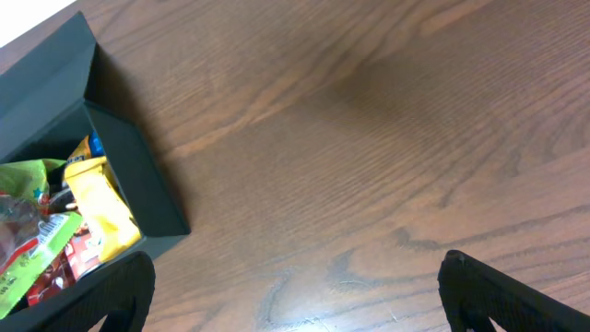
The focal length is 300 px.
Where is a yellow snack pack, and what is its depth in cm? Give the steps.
Location: (103, 207)
Endpoints: (82, 215), (121, 198)
Apparent span = √((121 - 82)² + (215 - 198)²) = 43 px
Actual span ≈ 4.4 cm
Depth = focal length × actual span / apparent span = 300 × 4.4 / 43 = 30.7 cm
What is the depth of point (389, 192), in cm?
31.6
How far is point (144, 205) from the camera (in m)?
0.33
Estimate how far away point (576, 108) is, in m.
0.29
